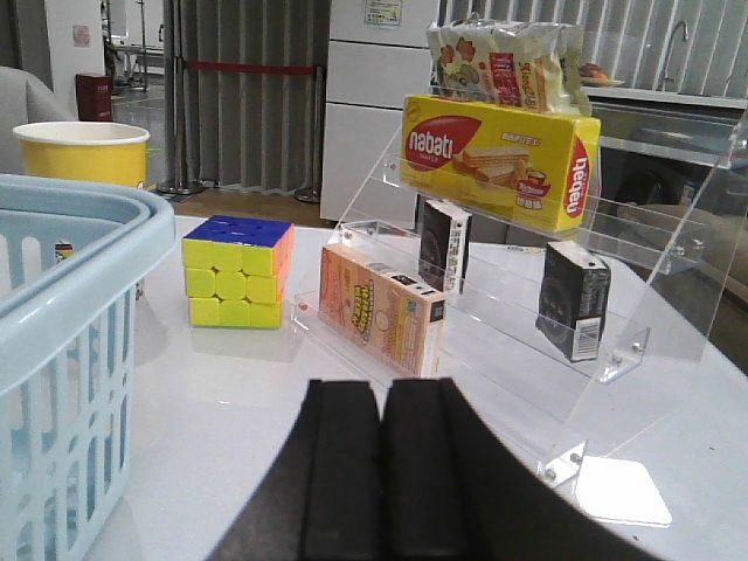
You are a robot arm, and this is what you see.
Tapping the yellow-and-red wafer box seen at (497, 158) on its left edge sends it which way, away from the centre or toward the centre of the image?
away from the centre
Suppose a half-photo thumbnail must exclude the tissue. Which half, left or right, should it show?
left
